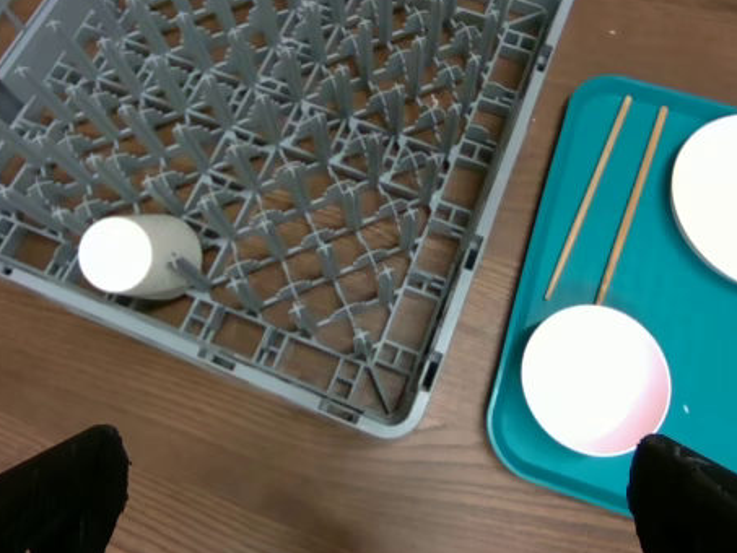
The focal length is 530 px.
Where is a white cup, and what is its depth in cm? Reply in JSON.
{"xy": [130, 244], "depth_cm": 39.1}
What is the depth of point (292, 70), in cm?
50.4
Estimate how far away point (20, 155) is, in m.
0.499
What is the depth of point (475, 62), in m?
0.498
